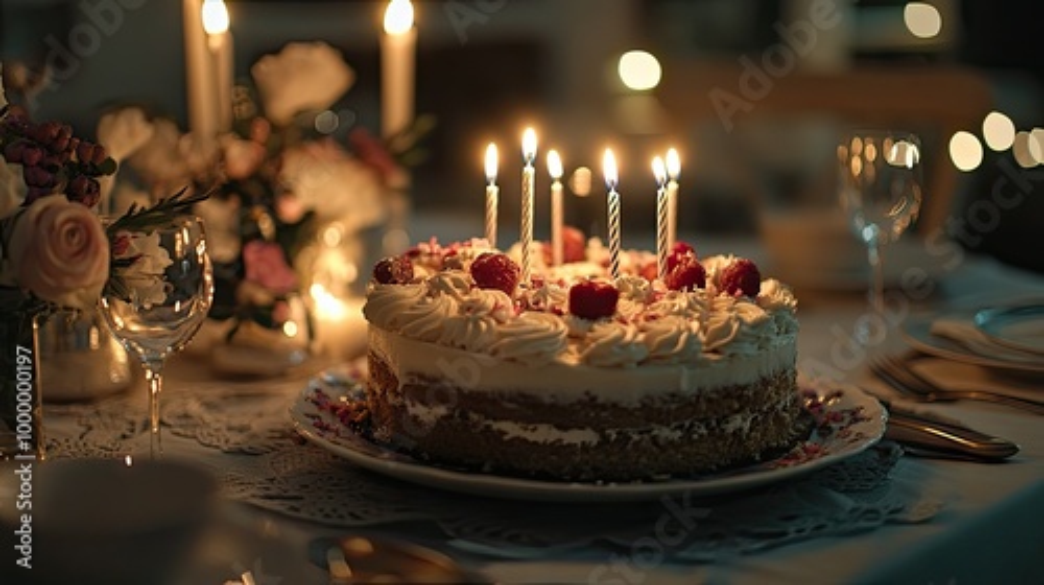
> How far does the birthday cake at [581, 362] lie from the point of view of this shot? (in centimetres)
94.0 centimetres
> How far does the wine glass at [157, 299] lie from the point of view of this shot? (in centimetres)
95.0 centimetres
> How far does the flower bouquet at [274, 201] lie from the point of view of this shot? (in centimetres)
122.7 centimetres
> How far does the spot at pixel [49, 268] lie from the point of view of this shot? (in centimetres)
88.9 centimetres
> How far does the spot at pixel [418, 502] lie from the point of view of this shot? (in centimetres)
94.6 centimetres
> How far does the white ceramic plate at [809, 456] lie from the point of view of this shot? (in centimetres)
97.3 centimetres
